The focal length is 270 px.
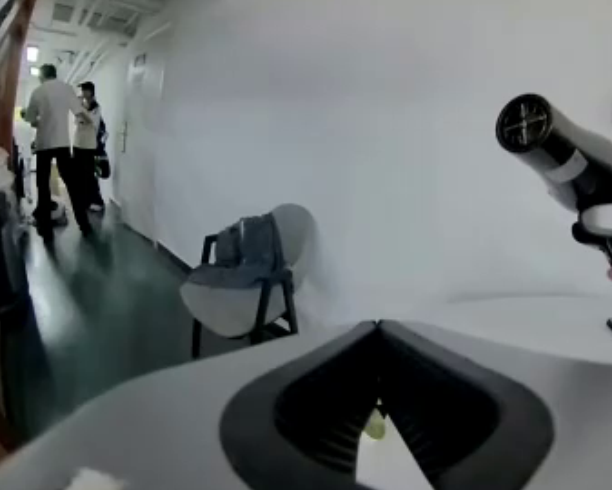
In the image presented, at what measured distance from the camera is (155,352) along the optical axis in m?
1.570

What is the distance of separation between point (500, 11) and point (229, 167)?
155.3 centimetres

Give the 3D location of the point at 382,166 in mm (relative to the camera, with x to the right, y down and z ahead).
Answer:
(281, -296, 971)

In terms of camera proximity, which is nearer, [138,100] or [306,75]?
[306,75]

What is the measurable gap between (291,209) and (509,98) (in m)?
1.028

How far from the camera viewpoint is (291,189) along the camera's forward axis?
131.1 centimetres

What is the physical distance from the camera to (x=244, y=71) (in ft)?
4.638

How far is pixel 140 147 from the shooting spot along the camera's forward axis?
2.661 m

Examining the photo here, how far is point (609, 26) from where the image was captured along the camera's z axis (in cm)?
32.3

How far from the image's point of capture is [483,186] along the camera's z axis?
2.435 ft

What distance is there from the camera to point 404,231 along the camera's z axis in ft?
3.190

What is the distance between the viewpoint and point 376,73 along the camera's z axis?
2.950 feet

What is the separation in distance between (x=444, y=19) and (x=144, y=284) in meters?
2.539

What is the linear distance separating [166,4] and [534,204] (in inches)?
139.85

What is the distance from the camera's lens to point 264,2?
1237mm

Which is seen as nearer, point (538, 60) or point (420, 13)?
point (538, 60)

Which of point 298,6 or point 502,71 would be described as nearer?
point 502,71

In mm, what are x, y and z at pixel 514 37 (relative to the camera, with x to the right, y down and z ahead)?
(640, -660, 541)

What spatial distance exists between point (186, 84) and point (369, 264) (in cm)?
192.6

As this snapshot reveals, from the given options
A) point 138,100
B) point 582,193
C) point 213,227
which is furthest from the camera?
point 138,100

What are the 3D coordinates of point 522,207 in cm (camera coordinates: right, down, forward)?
(66.6, -9.4, 67.6)

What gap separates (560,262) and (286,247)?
3.659 ft

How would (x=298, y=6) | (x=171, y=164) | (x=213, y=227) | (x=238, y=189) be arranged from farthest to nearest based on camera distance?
(x=171, y=164)
(x=213, y=227)
(x=238, y=189)
(x=298, y=6)
